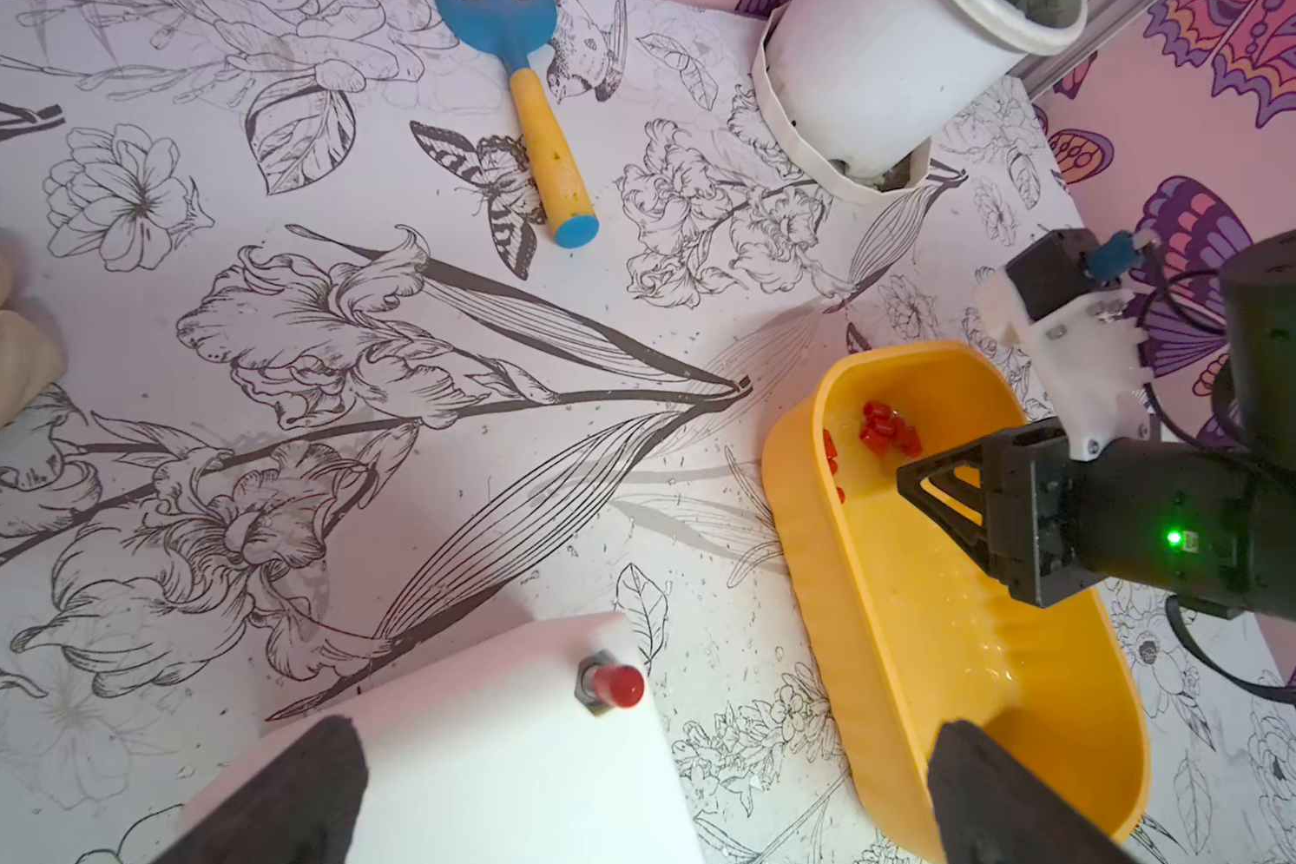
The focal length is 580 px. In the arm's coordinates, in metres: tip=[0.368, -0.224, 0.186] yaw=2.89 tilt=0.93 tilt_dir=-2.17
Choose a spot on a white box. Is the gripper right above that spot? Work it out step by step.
White box: pixel (476, 840)
Going straight down, the gripper lands at: (544, 724)
Error right in the picture ≈ -0.015 m
Error up in the picture ≈ -0.022 m
Picture right, in the arm's axes = (cos(yaw), sin(yaw)) = (cos(2.89), sin(2.89)) = (-0.969, 0.249)
Picture up, in the arm's axes = (-sin(yaw), cos(yaw)) = (-0.249, -0.969)
Move = error right * picture right + error up * picture up = -0.015 * (-0.969, 0.249) + (-0.022) * (-0.249, -0.969) = (0.020, 0.018) m
Target = tip + move = (0.368, -0.224) + (0.020, 0.018) = (0.388, -0.206) m
Distance to move = sqrt(0.020^2 + 0.018^2) = 0.027 m
Lined up (within 0.02 m)? 0.027 >= 0.02, so no
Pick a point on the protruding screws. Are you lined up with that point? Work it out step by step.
Protruding screws: pixel (590, 687)
Going straight down, the gripper lands at: (544, 724)
Error right in the picture ≈ 0.011 m
Error up in the picture ≈ 0.008 m
Picture right, in the arm's axes = (cos(yaw), sin(yaw)) = (cos(2.89), sin(2.89)) = (-0.969, 0.249)
Picture up, in the arm's axes = (-sin(yaw), cos(yaw)) = (-0.249, -0.969)
Move = error right * picture right + error up * picture up = 0.011 * (-0.969, 0.249) + 0.008 * (-0.249, -0.969) = (-0.013, -0.005) m
Target = tip + move = (0.368, -0.224) + (-0.013, -0.005) = (0.355, -0.229) m
Distance to move = sqrt((-0.013)^2 + (-0.005)^2) = 0.014 m
Lined up (within 0.02 m)? 0.014 < 0.02, so yes
